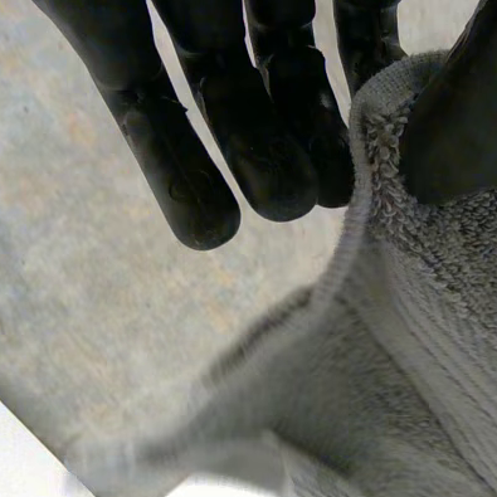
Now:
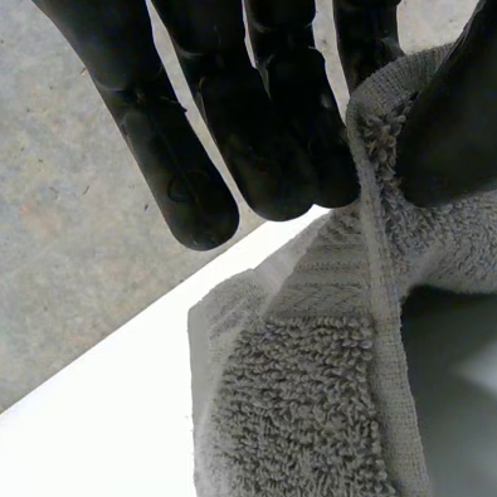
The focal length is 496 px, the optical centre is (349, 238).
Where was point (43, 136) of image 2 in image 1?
[225, 248]
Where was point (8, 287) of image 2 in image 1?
[196, 374]
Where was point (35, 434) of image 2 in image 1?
out of view
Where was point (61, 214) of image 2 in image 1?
[237, 312]
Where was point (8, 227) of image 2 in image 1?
[197, 324]
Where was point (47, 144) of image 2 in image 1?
[228, 254]
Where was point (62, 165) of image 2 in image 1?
[239, 271]
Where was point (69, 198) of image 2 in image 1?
[244, 298]
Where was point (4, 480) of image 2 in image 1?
out of view
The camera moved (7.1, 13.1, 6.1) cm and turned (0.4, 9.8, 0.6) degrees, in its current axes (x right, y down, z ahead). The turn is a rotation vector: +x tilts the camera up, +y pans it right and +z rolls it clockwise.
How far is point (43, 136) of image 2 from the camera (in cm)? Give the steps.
Same point in image 1: (225, 248)
Lens distortion: small
Without the rotation = (225, 248) rotated by (-0.4, -9.8, -0.6) degrees = (130, 254)
Shift in y = 254 - 136 = 118 px
Pixels from centre = 254 - 238 = 16 px
Depth = (focal length * move down - pixels from centre * move ahead) / shift = (496 * 13.1 - 16 * 6.1) / 118 = (6497.6 - 97.6) / 118 = 6400 / 118 = 54.2 cm
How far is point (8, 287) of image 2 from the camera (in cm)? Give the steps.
Same point in image 1: (196, 374)
Lens distortion: small
Without the rotation = (196, 374) rotated by (-0.4, -9.8, -0.6) degrees = (98, 390)
Shift in y = 390 - 287 = 103 px
Pixels from centre = 390 - 238 = 152 px
Depth = (focal length * move down - pixels from centre * move ahead) / shift = (496 * 13.1 - 152 * 6.1) / 103 = (6497.6 - 927.2) / 103 = 5570.4 / 103 = 54.1 cm
